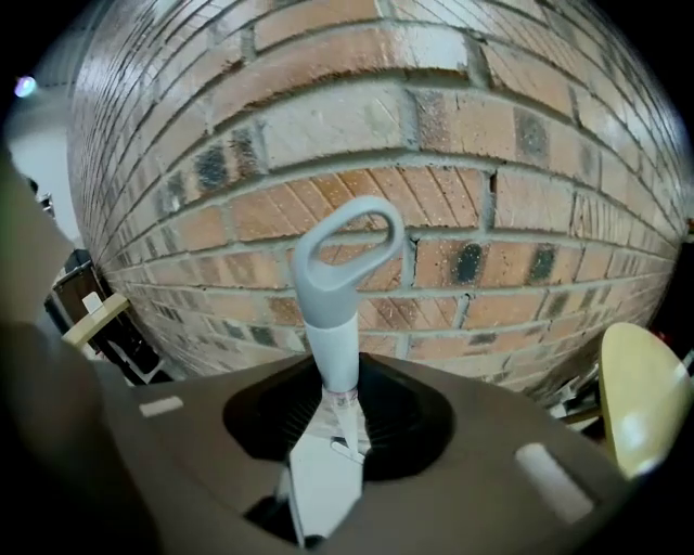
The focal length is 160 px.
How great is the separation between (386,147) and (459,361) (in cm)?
28.2

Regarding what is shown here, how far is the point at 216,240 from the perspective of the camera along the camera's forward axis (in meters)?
0.166

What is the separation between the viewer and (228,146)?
0.111m

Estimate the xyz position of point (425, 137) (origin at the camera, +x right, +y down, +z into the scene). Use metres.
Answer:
(0.057, -0.100, 0.091)

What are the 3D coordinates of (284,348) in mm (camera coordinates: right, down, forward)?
(-101, 121, 247)

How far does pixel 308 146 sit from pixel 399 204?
0.279ft

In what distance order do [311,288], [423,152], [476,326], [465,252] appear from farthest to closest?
[476,326] > [465,252] > [423,152] > [311,288]

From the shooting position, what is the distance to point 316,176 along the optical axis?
0.389 feet

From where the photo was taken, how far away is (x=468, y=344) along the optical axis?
0.594 ft

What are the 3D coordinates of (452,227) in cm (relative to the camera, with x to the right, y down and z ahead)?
(8.9, -4.0, 12.0)

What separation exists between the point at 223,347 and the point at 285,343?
205mm

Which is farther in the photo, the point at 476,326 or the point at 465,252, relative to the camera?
the point at 476,326

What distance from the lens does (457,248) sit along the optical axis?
0.421 feet

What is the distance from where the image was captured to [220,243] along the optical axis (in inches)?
6.58

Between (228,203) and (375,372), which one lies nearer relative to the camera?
(375,372)

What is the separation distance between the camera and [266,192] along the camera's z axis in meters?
0.131

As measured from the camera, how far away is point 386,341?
0.199 m

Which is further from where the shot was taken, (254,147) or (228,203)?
(228,203)

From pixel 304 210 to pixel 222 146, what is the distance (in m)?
0.109

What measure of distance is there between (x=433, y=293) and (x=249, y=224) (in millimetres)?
199

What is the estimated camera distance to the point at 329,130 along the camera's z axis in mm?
99

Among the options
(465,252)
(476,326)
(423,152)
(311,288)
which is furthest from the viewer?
(476,326)

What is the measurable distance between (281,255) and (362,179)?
0.106 metres
